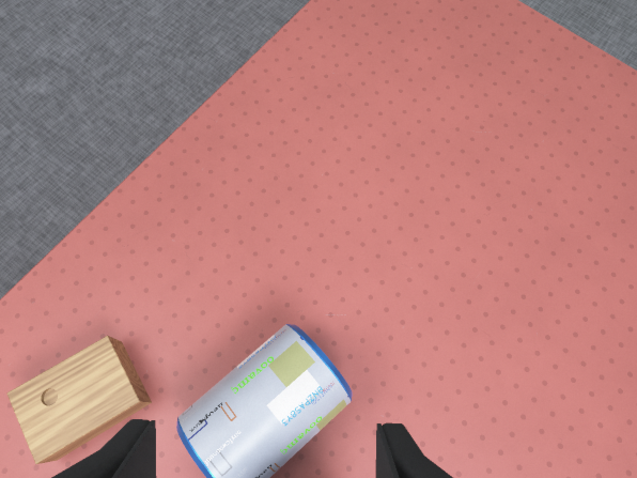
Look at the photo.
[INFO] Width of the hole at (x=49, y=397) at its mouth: 12 mm
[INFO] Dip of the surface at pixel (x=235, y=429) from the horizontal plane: 3°
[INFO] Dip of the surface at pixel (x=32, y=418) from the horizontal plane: 0°
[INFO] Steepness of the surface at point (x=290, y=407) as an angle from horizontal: 18°
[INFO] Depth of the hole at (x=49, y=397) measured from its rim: 4 mm
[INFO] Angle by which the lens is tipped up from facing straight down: 19°
